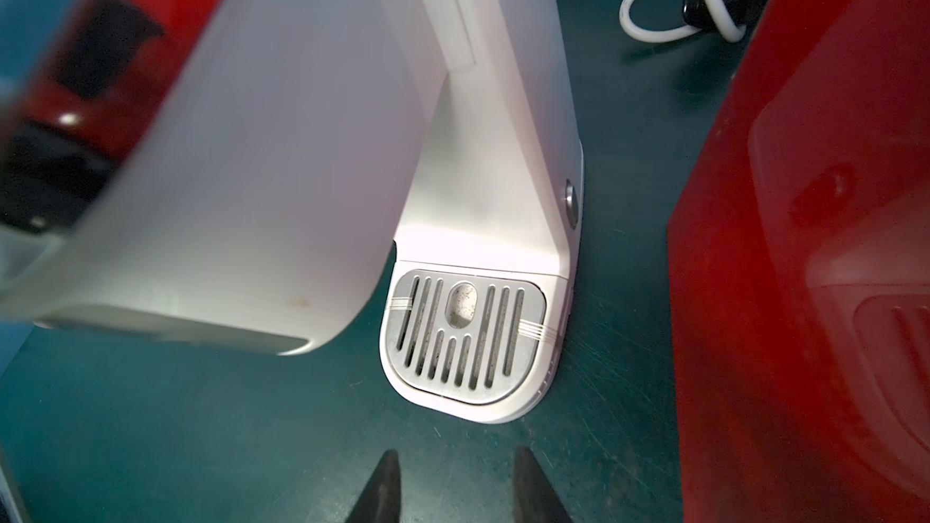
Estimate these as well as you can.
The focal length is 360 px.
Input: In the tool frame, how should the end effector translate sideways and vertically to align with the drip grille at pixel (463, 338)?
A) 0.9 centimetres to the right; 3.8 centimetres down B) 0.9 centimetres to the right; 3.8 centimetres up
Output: A
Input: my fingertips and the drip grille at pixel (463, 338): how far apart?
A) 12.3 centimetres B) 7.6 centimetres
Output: A
